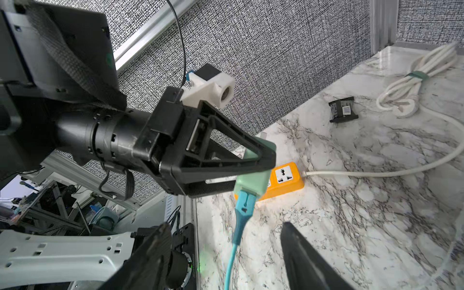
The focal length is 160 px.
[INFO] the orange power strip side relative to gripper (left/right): right
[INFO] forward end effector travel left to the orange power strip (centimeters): 22
